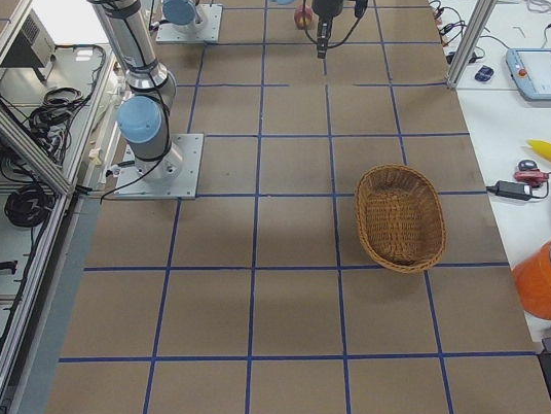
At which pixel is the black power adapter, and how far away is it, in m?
(503, 186), 1.261 m
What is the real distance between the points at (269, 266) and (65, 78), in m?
2.182
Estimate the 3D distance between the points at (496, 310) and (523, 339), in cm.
9.0
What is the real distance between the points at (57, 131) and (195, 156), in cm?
138.4
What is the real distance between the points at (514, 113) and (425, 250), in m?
0.788
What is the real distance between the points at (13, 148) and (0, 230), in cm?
49.5
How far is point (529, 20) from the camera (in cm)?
173.5
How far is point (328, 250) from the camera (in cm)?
108.9
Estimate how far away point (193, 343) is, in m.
0.965
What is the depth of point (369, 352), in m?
0.952
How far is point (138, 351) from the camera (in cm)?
95.3
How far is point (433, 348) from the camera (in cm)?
95.5
